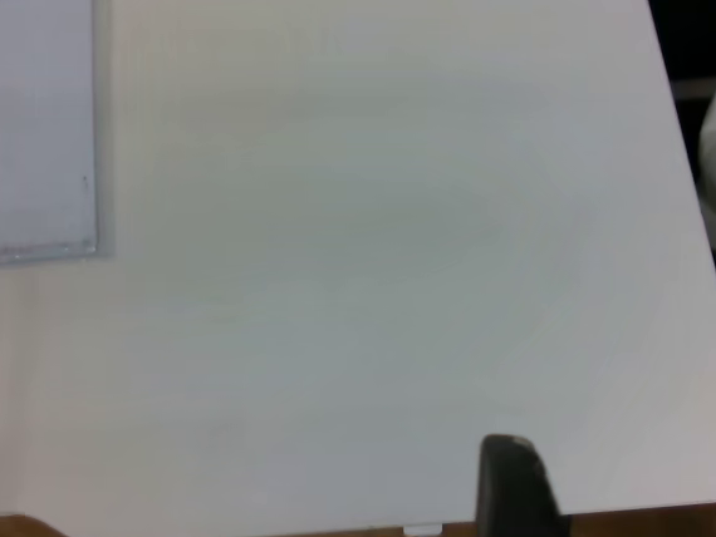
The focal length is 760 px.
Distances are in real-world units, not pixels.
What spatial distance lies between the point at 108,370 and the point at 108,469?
0.060 m

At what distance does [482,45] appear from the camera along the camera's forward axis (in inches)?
22.23

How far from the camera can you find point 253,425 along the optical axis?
18.22 inches

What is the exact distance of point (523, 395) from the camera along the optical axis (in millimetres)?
475

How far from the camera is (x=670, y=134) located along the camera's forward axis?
0.544 m

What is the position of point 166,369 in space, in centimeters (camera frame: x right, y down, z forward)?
(-11.9, 6.3, 47.2)

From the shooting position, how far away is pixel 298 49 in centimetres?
55.8

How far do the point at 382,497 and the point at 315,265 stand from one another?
15.2 cm

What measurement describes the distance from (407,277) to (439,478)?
12.8 cm

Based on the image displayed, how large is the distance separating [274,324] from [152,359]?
79 millimetres

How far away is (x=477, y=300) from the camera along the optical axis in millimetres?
496

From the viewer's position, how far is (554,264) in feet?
1.664

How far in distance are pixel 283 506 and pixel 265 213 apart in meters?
0.189

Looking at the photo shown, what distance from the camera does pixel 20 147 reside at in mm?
520

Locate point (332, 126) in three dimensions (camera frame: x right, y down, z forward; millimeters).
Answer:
(-18, -100, 537)

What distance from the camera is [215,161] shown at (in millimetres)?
523

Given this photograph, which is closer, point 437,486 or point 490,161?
point 437,486

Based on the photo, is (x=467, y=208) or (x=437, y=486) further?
(x=467, y=208)

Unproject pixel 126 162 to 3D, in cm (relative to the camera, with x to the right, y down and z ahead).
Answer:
(-15.8, -7.2, 52.0)

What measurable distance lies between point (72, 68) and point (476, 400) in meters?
0.362
